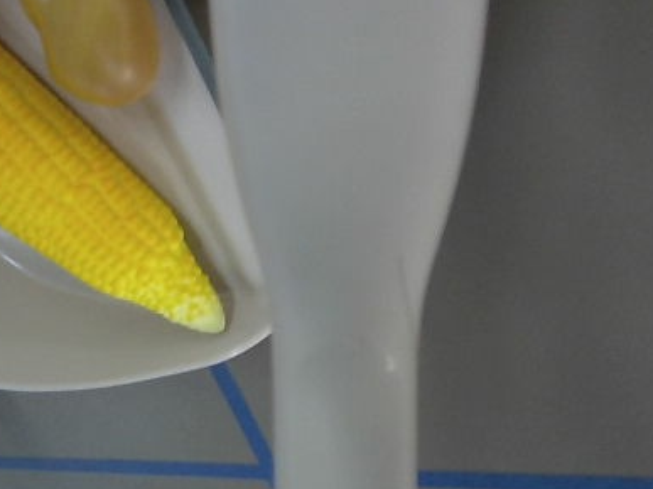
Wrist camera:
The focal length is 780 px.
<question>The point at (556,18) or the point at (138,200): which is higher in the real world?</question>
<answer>The point at (138,200)</answer>
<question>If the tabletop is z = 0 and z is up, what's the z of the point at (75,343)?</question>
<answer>~3 cm</answer>
